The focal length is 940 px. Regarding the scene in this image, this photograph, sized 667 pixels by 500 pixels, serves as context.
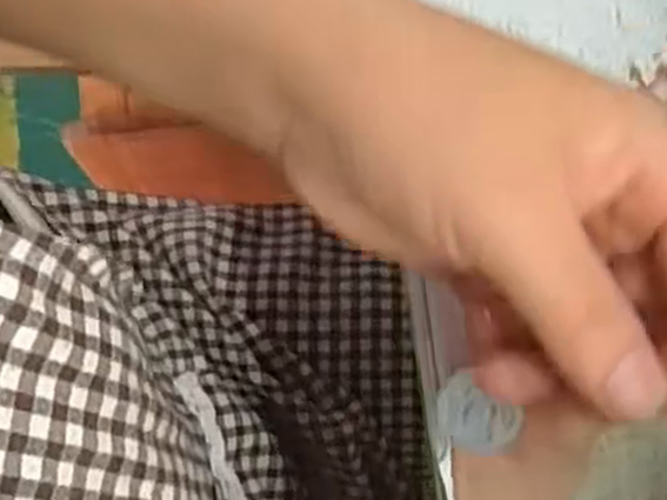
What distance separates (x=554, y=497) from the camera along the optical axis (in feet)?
0.869

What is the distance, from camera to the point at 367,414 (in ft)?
1.445

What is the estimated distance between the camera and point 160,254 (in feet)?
1.499

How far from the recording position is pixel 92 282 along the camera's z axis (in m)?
0.243

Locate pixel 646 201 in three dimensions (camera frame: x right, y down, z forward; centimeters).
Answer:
(6.9, -1.1, 20.5)

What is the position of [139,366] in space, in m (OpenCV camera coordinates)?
(-0.051, 0.031, 0.253)

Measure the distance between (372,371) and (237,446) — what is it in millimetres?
79

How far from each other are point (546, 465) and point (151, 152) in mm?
503

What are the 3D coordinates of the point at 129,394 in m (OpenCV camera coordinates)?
(-0.052, 0.037, 0.245)

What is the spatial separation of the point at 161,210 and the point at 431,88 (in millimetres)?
304

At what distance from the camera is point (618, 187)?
0.205 meters

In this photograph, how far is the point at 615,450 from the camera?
0.267 meters

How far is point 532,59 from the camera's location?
0.207 meters

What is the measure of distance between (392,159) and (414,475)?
11.39 inches

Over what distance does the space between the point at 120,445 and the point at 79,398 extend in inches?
0.72

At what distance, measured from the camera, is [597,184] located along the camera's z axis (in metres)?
0.204

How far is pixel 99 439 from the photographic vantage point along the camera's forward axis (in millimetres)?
233
